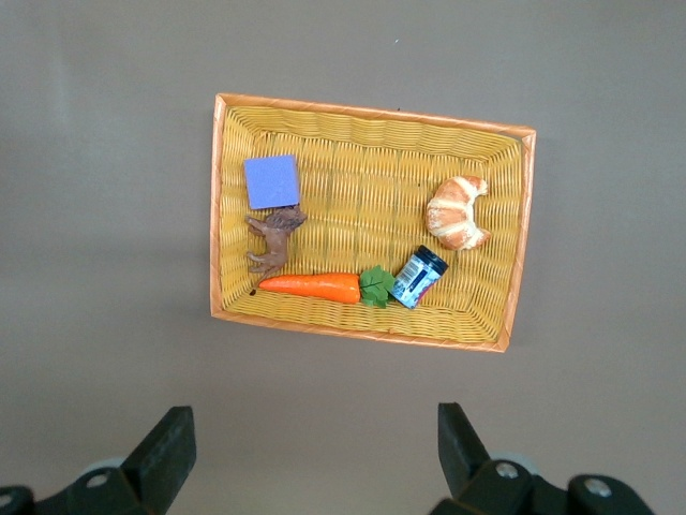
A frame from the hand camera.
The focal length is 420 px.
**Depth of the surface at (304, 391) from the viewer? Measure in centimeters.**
61.2 cm.

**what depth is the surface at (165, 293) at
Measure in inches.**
23.4 in.

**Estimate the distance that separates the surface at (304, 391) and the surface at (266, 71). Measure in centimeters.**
45.1 cm.

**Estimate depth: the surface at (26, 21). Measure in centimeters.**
54.6 cm.

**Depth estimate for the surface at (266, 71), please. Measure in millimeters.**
550 mm.

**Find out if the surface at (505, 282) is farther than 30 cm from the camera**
Yep.

